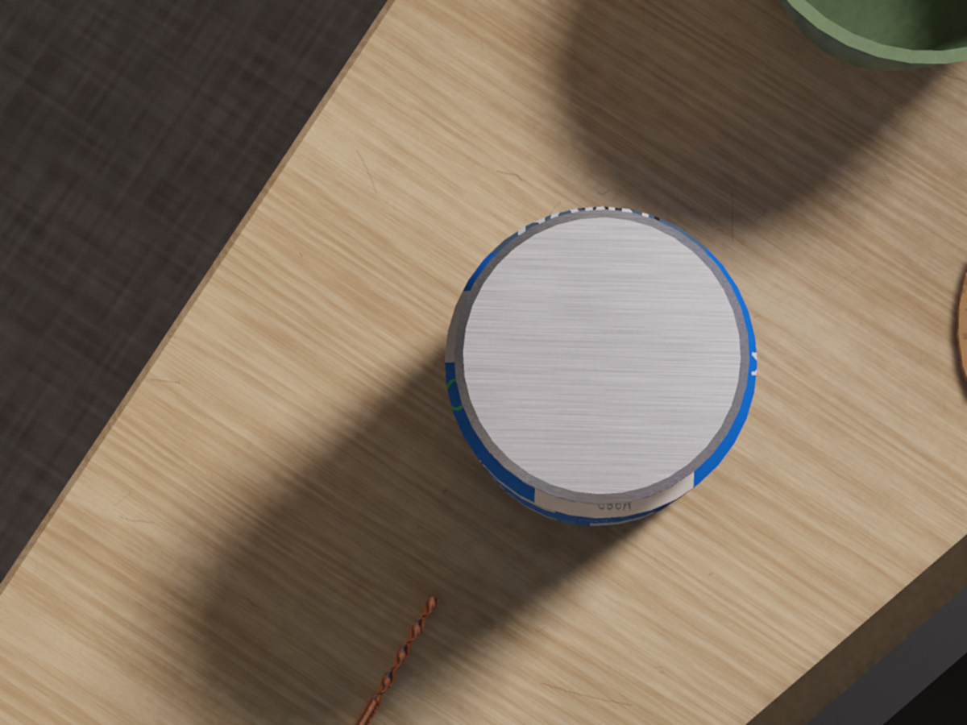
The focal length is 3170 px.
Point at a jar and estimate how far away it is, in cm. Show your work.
Pixel: (600, 365)
Endpoints: (471, 449), (730, 276)
Size in the image = sqrt((730 - 471)^2 + (449 - 276)^2) = 311 px
True size ≈ 6.9 cm
Distance = focal length * true size / size in the image = 3170 * 6.9 / 311 = 70.3 cm
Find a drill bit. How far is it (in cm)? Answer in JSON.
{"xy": [397, 662], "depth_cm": 80.4}
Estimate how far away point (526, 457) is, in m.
0.67
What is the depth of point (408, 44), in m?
0.82
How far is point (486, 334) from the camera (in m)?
0.68
